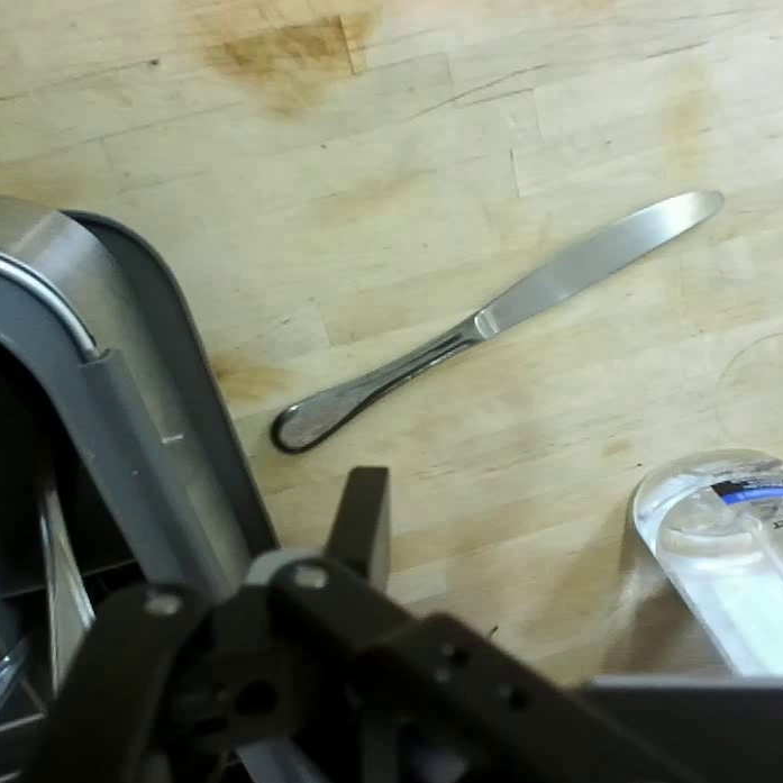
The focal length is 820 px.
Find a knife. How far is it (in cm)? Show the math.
Pixel: (598, 256)
Opposite edges: (273, 442), (711, 191)
Size in pixels = √((711 - 273)² + (442 - 191)²) = 505 px
Real size ≈ 24.9 cm
Distance = focal length × real size / size in pixels = 820 × 24.9 / 505 = 40.4 cm
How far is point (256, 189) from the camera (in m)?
0.366
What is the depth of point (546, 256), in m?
0.402
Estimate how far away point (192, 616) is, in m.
0.105
